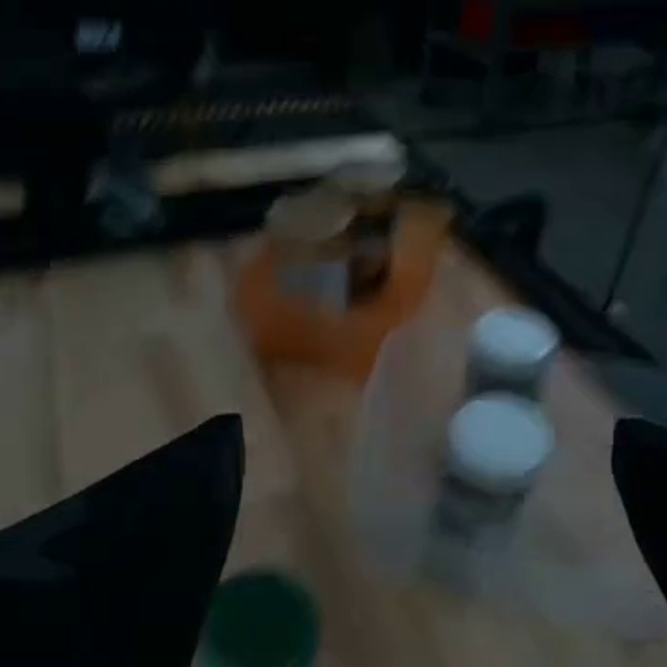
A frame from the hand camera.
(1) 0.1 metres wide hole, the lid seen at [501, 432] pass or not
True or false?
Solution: True.
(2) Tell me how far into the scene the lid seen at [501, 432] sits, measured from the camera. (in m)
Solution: Approx. 0.276 metres.
